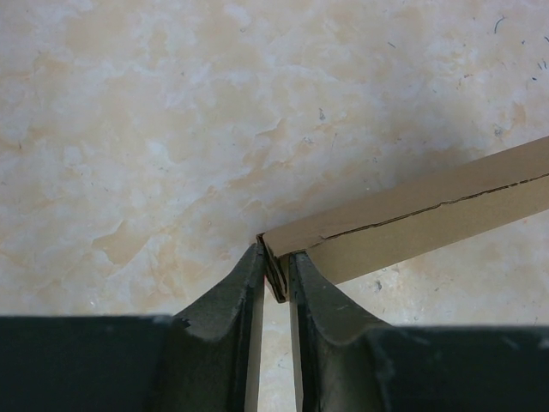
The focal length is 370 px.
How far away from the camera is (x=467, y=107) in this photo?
1.040ft

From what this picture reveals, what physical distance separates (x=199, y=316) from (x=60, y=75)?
295 mm

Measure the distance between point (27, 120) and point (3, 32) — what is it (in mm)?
78

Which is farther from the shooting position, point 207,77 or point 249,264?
point 207,77

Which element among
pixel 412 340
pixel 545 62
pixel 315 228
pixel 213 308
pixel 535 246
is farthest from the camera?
pixel 545 62

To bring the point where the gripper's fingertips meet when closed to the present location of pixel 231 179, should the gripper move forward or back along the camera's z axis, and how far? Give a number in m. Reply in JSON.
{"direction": "forward", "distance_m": 0.144}

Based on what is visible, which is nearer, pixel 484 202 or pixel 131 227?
pixel 484 202

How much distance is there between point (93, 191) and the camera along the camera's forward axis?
284mm

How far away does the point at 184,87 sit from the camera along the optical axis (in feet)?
0.987

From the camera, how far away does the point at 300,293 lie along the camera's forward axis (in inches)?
3.80

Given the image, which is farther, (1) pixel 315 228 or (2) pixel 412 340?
(1) pixel 315 228

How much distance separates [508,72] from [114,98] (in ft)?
1.110

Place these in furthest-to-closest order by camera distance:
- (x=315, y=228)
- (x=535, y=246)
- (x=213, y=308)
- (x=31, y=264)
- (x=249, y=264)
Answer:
(x=535, y=246), (x=31, y=264), (x=315, y=228), (x=249, y=264), (x=213, y=308)

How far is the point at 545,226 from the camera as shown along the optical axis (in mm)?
307

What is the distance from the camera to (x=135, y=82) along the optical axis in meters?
0.298

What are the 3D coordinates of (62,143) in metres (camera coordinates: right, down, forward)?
(-0.166, -0.049, 0.288)

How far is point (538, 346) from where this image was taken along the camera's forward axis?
32 mm

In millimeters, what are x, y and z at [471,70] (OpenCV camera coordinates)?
(173, -119, 322)

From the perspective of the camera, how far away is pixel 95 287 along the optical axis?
27.5cm

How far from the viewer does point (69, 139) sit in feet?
0.946

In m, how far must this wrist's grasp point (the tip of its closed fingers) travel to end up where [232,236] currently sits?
0.142

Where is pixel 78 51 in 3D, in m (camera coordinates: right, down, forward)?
(-0.159, -0.125, 0.298)

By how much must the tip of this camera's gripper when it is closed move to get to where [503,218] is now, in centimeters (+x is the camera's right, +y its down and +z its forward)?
(10.3, -1.4, 1.7)

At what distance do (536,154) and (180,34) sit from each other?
0.885ft

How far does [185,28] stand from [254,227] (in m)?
0.176

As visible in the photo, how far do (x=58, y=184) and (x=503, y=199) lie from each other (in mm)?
293

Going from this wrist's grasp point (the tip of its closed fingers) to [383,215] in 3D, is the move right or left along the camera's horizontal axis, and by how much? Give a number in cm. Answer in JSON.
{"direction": "right", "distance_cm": 4.4}
